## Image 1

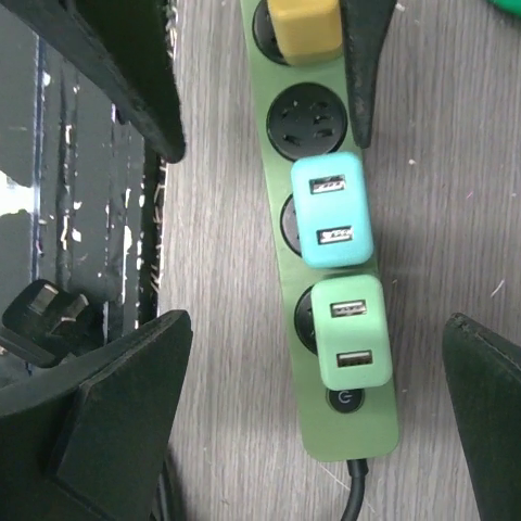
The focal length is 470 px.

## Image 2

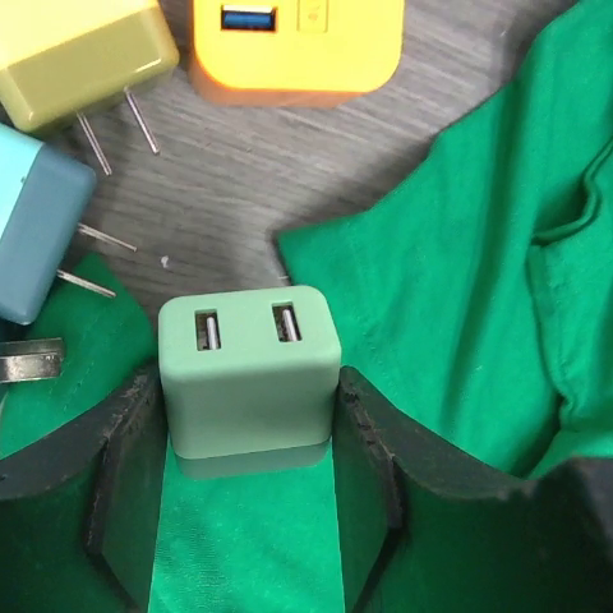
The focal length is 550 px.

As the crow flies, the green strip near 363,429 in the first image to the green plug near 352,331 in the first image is 7.1 centimetres.
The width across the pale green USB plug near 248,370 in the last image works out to 3.9 centimetres.
